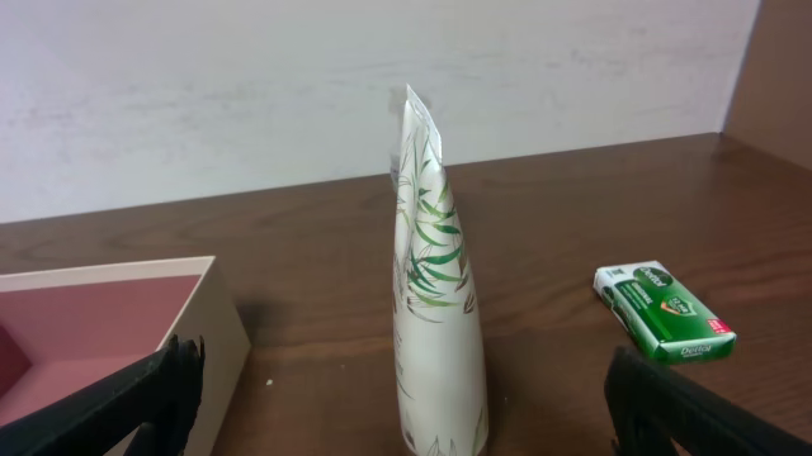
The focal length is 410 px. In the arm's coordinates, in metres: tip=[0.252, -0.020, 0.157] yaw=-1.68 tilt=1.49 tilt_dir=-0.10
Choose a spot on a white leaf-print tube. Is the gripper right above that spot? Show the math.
White leaf-print tube: pixel (437, 291)
Going straight down, the gripper lands: below the picture
Offset right in the picture: about 0.010 m
Offset up in the picture: about 0.068 m
Picture right, in the arm's axes = (cos(yaw), sin(yaw)) = (cos(-1.68), sin(-1.68)) = (-0.109, -0.994)
Picture up, in the arm's axes = (-sin(yaw), cos(yaw)) = (0.994, -0.109)
Move = offset right * picture right + offset up * picture up = 0.010 * (-0.109, -0.994) + 0.068 * (0.994, -0.109) = (0.067, -0.017) m
New position = tip + move = (0.252, -0.020) + (0.067, -0.017) = (0.319, -0.037) m
Distance to move = sqrt(0.067^2 + (-0.017)^2) = 0.069 m
Lined up (within 0.02 m)? 0.069 >= 0.02, so no
